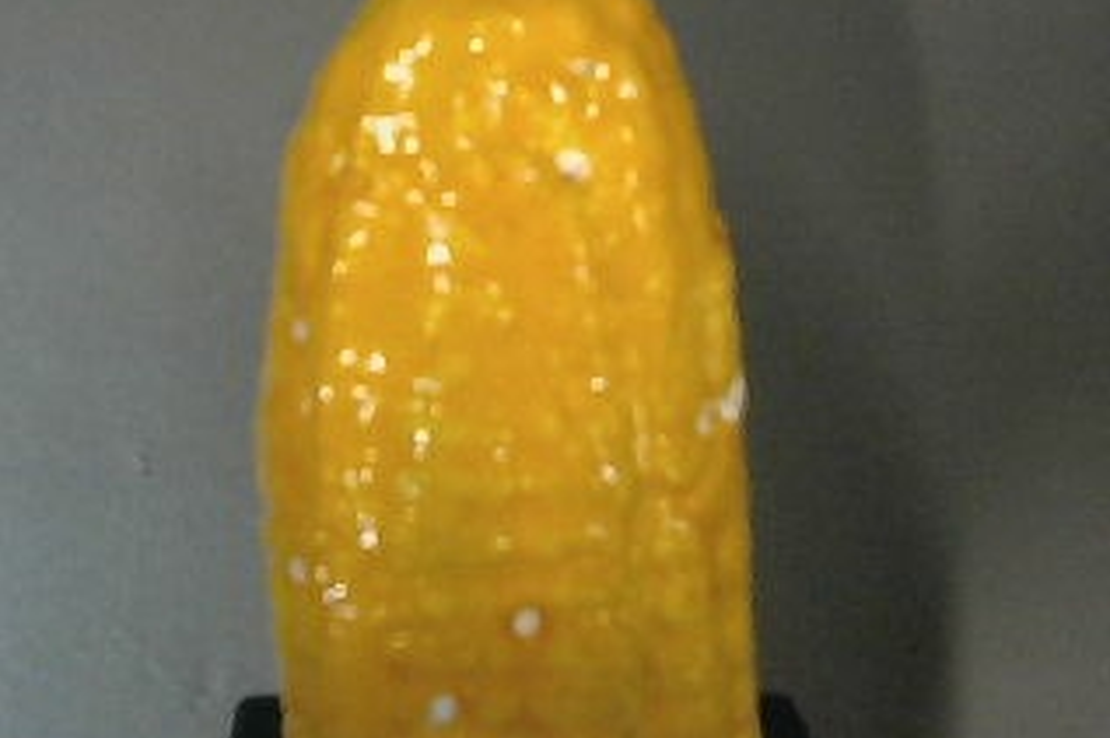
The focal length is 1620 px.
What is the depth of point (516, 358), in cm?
12.5
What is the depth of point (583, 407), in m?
0.125
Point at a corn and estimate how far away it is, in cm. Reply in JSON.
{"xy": [505, 348], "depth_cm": 12.5}
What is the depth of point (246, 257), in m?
0.173
